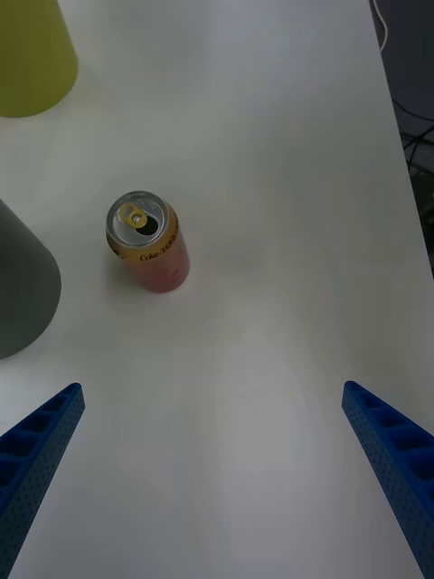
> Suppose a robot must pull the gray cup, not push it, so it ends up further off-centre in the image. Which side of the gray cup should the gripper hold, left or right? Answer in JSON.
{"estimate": "left"}
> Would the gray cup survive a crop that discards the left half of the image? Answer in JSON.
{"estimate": "no"}
